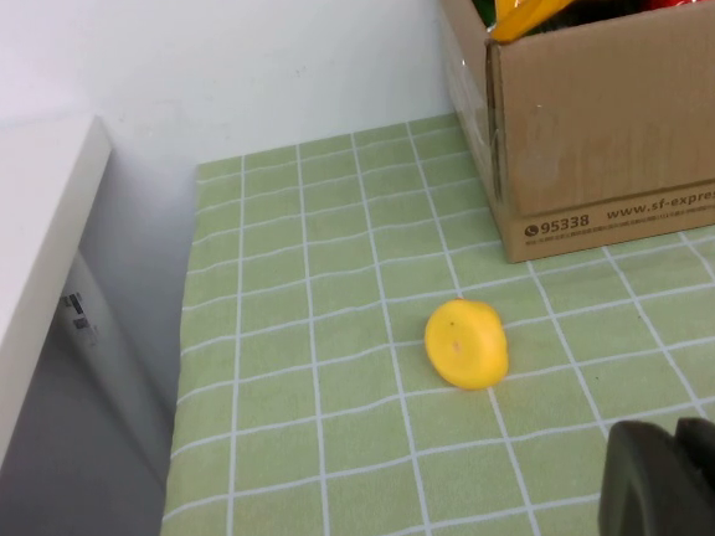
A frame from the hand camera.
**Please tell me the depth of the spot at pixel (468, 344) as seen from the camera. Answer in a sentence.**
The spot at pixel (468, 344) sits 409 mm from the camera.

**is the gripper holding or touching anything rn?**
No, the gripper doesn't appear to be holding or touching anything.

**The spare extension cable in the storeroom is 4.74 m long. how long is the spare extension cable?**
The spare extension cable is 4.74 m long.

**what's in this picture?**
A rounded yellow object sits on a green surface with a white grid pattern, with a cardboard box of colourful items at the upper right, a white and grey structure on the left, and part of a dark gripper at the lower right.

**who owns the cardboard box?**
I can't tell who owns the box from the photo.

